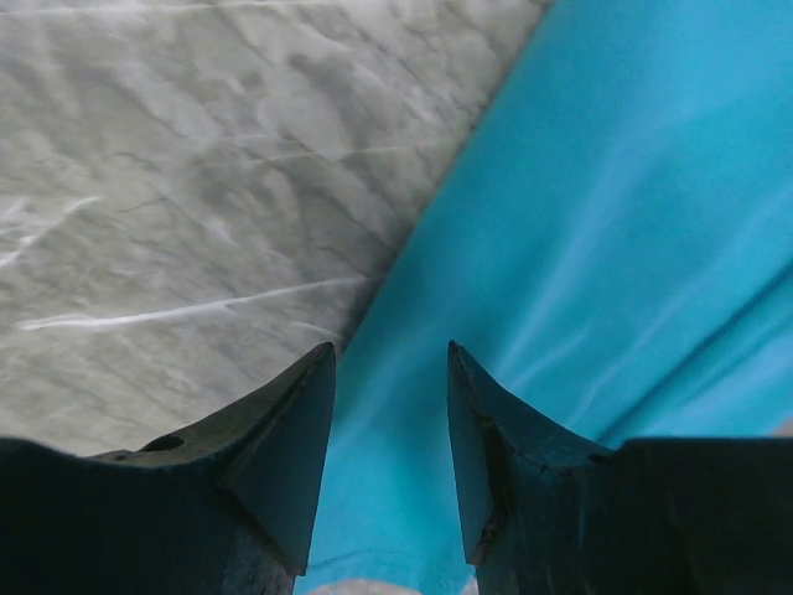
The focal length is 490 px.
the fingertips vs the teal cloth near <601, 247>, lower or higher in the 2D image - Lower
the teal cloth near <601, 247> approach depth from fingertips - 36 mm
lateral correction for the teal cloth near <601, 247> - Right by 71 mm
